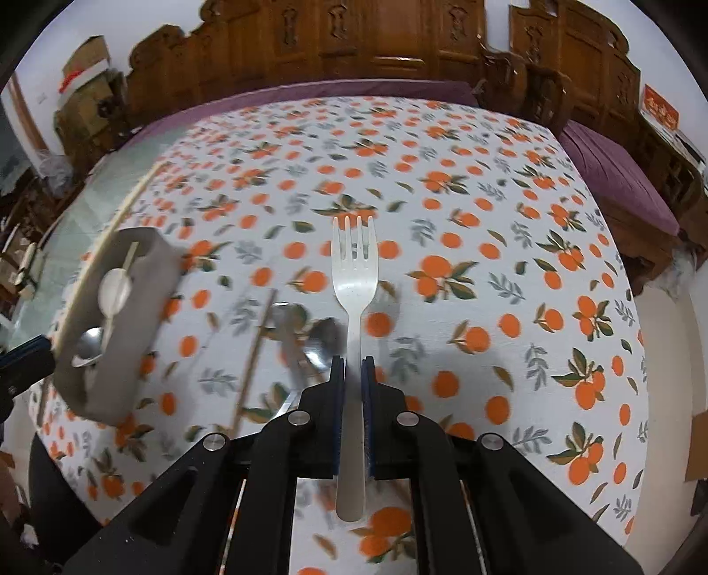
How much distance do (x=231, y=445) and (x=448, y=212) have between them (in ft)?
0.892

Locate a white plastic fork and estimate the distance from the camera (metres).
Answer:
(354, 274), 0.162 metres

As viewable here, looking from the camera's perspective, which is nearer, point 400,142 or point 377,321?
point 377,321

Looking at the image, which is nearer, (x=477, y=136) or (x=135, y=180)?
(x=477, y=136)

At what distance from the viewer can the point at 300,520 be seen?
0.457ft

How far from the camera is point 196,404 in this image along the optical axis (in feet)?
0.611

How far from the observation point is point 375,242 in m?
0.173

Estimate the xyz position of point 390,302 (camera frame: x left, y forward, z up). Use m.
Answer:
(-0.030, 0.216, -0.003)

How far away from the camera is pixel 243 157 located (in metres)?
0.364

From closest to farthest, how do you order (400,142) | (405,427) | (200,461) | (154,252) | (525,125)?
(200,461)
(405,427)
(154,252)
(400,142)
(525,125)

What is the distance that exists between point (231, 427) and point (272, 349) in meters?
0.072

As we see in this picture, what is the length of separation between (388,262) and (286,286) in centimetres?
9.2

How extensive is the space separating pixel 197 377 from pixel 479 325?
237 millimetres

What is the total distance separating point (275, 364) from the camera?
0.199 metres

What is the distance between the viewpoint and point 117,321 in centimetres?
17.2

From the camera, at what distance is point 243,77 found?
909 mm

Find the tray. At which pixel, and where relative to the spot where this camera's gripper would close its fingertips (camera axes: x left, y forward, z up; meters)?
(155, 266), offset (0.191, 0.083, 0.068)

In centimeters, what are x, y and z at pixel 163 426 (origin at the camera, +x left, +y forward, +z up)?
(16.4, 17.6, -11.1)

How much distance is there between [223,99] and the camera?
96.0 cm
